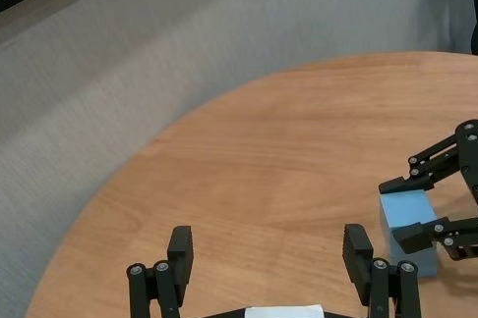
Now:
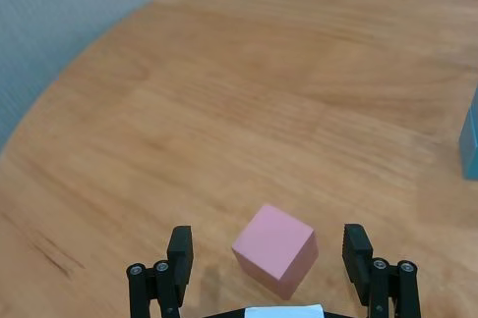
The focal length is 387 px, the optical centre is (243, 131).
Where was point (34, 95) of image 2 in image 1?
[44, 256]
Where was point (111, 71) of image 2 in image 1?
[109, 226]
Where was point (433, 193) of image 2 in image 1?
hidden
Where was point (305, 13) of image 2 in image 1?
[259, 149]
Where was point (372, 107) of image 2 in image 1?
[319, 227]
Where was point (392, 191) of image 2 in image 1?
[343, 300]
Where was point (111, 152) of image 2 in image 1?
[119, 304]
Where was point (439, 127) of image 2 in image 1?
[371, 236]
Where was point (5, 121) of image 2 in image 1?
[20, 285]
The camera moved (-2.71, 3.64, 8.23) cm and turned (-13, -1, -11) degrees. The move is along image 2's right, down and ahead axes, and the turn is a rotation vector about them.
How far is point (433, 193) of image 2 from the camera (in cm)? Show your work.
In image 1: hidden, so can't triangulate
Estimated depth ≈ 21.9 cm
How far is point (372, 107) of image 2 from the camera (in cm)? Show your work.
In image 1: (319, 227)
Lens distortion: small
With the camera's turn undone = (319, 227) rotated by (13, 1, 11) degrees = (312, 151)
Parallax in x = 312 − 372 = -60 px
Pixels from centre = 312 − 243 = 69 px
Depth = (focal length × move right − pixels from centre × move ahead) / parallax = (387 × (-2.71) − 69 × 8.23) / (-60) = (-1048.77 − 567.87) / (-60) = -1616.64 / (-60) = 26.9 cm
